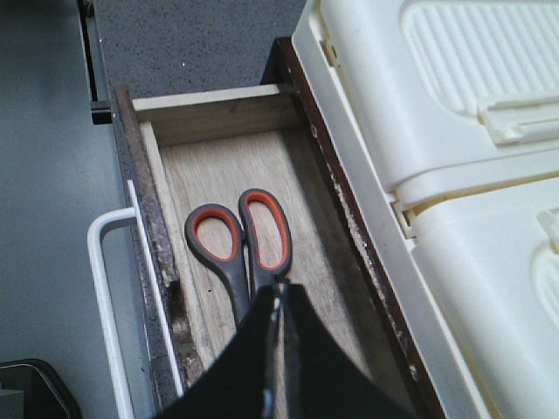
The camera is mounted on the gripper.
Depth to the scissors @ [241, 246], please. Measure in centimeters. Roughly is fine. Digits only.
31

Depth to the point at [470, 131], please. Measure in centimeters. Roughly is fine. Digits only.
22

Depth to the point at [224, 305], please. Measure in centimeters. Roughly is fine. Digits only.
29

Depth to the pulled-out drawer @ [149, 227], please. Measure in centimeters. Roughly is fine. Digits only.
24

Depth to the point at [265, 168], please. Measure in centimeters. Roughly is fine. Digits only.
35

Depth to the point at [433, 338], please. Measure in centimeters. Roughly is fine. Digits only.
20

